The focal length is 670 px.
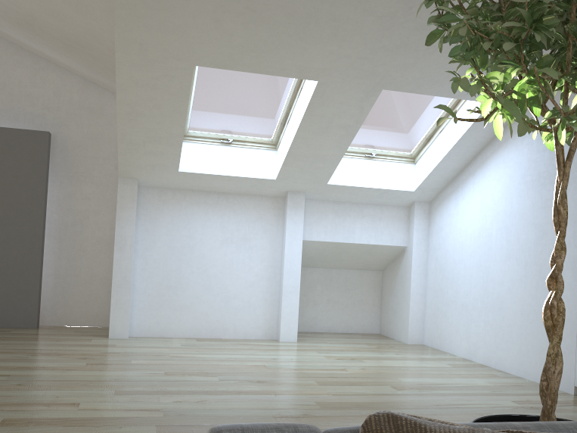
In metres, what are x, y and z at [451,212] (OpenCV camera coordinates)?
(1.84, -0.05, 7.48)

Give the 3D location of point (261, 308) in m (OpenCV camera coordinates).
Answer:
(-0.31, 1.06, 7.74)

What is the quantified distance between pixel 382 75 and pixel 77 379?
343 centimetres

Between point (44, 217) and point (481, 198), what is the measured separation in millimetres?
4909

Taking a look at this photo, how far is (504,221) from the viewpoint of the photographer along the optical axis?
6387 millimetres

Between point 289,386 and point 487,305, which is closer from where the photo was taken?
point 289,386

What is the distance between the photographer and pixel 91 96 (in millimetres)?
8286

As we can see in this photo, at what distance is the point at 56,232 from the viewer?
320 inches

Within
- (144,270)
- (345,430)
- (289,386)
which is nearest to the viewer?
(345,430)

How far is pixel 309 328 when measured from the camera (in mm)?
8709

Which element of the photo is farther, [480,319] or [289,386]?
[480,319]

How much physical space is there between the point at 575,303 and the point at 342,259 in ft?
12.0

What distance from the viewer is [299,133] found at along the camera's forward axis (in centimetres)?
657

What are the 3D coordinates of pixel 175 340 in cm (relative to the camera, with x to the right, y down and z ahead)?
(-122, 134, 731)

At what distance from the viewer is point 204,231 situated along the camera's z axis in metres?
7.64

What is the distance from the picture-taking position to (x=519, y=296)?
19.7 feet

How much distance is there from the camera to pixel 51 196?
814cm

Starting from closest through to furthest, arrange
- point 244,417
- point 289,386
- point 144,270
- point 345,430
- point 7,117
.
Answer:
point 345,430 < point 244,417 < point 289,386 < point 144,270 < point 7,117

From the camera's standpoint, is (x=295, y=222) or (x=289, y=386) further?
(x=295, y=222)

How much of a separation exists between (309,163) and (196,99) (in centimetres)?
133

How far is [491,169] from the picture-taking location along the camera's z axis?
6692 mm

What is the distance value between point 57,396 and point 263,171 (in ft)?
12.1

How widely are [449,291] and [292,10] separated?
12.4 feet
